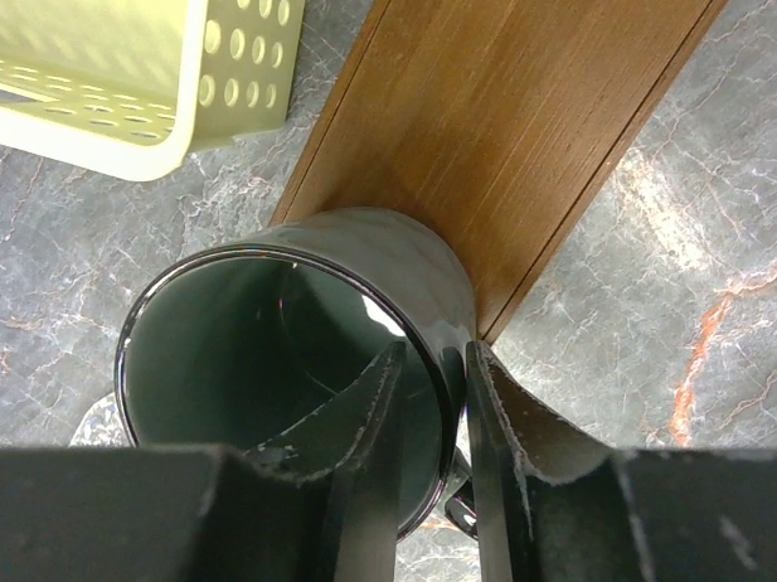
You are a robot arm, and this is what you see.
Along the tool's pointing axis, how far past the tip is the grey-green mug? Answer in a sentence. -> Depth-wise, along the approach, the grey-green mug lies in front of the fingers by 4.0 cm.
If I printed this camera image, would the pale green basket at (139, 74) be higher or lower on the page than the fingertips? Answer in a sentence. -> The pale green basket at (139, 74) is higher in the camera image.
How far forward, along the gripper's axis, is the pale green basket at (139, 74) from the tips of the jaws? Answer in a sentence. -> The gripper's remaining advance to be level with the pale green basket is 13.5 cm.
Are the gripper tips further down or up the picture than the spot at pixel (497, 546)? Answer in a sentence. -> The gripper tips are further up in the picture.
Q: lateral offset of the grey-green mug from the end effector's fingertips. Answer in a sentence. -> Relative to the jaws, the side-to-side position of the grey-green mug is 6.5 cm to the left.
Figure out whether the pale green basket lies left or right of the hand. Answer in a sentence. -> To grasp the pale green basket, the jaws have to slide left.
